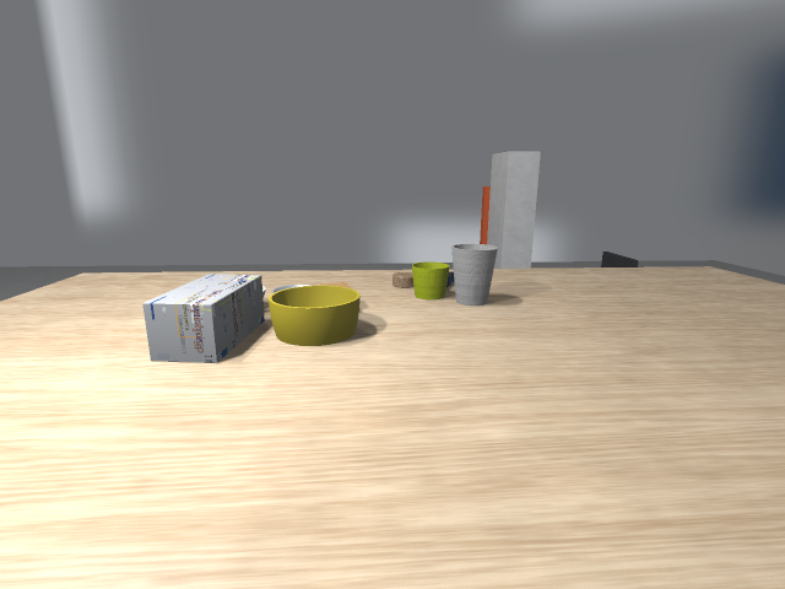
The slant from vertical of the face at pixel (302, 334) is 10 degrees.
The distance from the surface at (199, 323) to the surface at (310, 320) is 124 mm.
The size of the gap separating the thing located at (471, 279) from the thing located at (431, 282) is 11 mm.
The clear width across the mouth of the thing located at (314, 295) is 111 mm.
